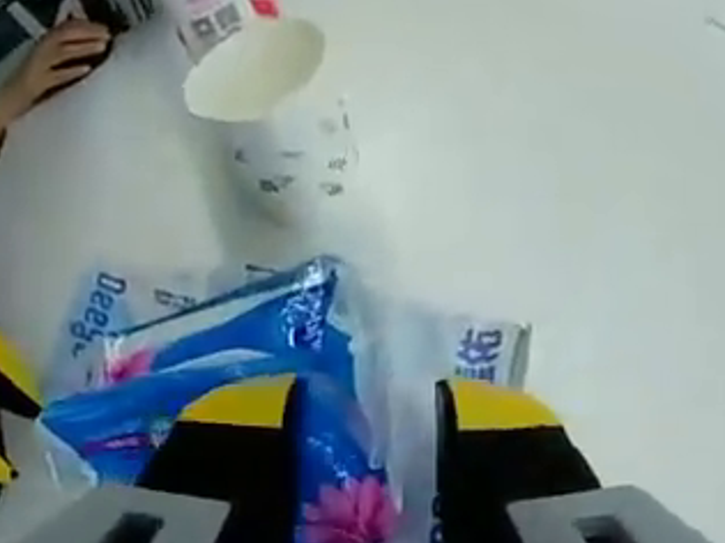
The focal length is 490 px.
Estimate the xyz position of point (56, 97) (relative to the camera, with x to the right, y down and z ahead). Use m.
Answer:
(-0.341, -0.174, 0.434)

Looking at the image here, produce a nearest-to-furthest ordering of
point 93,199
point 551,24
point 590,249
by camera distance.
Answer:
1. point 590,249
2. point 551,24
3. point 93,199

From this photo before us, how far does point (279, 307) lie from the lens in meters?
0.187

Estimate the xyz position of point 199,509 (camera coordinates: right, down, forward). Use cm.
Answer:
(-2.6, 4.1, 7.1)

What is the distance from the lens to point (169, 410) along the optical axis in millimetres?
165

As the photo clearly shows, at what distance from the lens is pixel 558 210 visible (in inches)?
7.81

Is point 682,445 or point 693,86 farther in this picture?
point 693,86

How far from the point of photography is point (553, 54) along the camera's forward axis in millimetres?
252

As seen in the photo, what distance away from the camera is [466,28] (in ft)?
0.944

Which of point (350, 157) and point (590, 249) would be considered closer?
point (590, 249)

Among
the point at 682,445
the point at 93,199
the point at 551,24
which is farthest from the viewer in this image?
the point at 93,199

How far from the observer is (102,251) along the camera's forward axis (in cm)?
26.8

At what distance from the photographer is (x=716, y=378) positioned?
0.140 meters

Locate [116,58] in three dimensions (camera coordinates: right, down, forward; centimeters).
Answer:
(-26.7, -21.5, 43.5)

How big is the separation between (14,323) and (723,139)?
16.58 inches

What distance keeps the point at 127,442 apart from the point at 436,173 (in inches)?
7.12

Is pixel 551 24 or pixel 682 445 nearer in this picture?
pixel 682 445

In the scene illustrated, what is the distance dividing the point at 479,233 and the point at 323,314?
77 mm

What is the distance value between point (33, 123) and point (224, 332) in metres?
0.412

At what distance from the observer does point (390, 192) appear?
0.758 ft

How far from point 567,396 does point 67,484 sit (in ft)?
0.725

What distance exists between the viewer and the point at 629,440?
0.142 m

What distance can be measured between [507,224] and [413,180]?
0.173 feet
